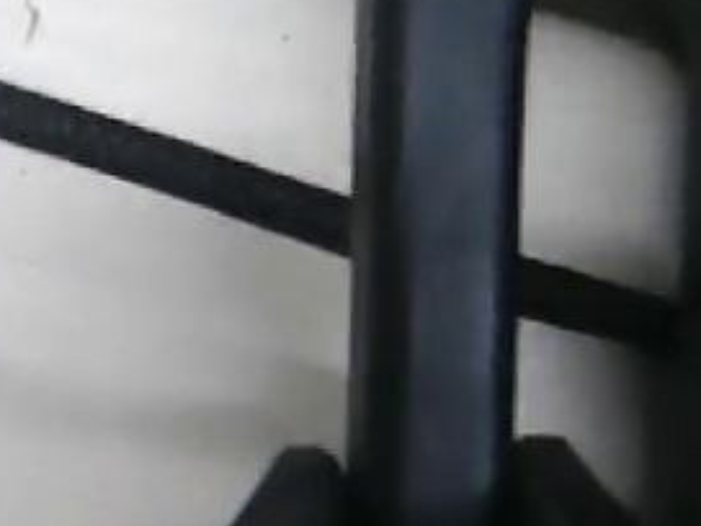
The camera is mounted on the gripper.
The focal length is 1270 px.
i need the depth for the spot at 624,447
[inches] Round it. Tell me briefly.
About 6 inches.

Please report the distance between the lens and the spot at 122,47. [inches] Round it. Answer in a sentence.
It's roughly 6 inches from the lens.

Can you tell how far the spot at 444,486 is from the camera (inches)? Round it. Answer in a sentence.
The depth is 4 inches.

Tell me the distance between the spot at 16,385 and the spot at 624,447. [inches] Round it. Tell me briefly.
Looks like 3 inches.

